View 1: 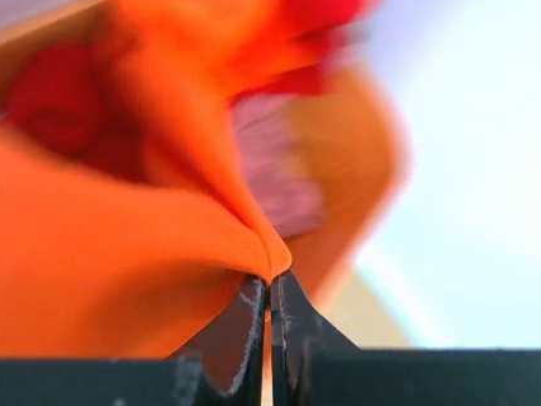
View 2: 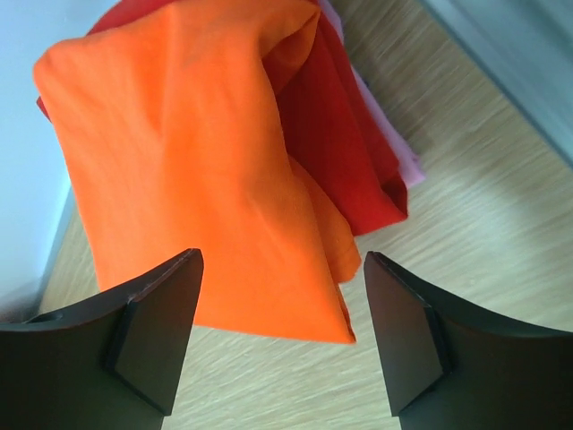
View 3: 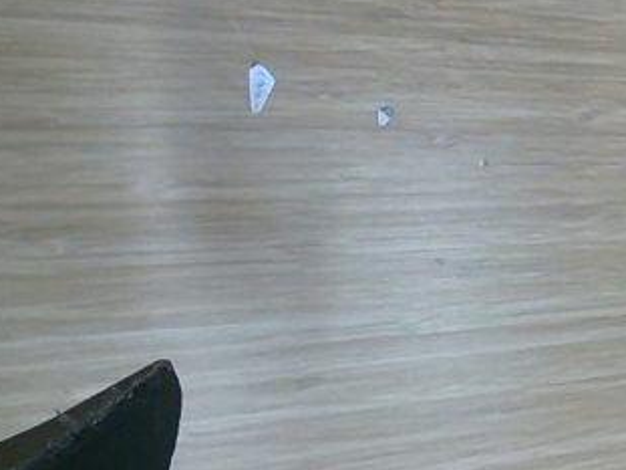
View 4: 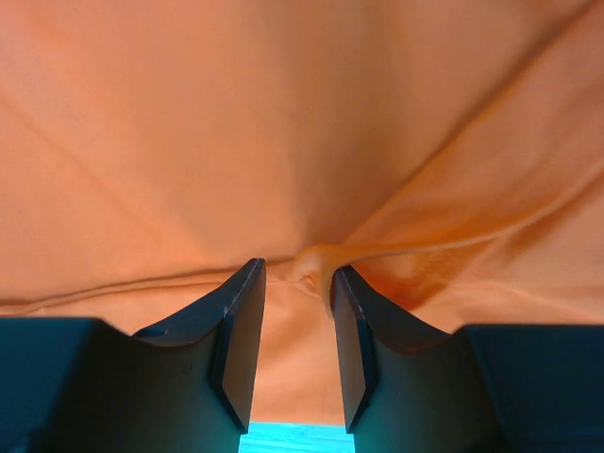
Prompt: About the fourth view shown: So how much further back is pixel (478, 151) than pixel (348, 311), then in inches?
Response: 1.8 in

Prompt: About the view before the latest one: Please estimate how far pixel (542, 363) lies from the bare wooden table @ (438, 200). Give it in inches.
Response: 3.4 in

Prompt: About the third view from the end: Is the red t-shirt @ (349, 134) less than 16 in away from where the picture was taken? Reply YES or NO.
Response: YES

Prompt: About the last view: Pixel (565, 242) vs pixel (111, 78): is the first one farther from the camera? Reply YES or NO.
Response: NO

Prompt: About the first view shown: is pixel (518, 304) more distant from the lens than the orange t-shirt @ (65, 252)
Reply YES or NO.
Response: YES

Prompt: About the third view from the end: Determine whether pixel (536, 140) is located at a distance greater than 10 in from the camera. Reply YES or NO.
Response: NO

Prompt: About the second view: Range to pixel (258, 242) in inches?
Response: 7.6 in

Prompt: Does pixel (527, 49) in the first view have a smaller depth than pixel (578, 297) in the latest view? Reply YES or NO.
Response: NO

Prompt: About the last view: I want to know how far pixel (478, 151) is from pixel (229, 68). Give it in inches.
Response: 4.3 in

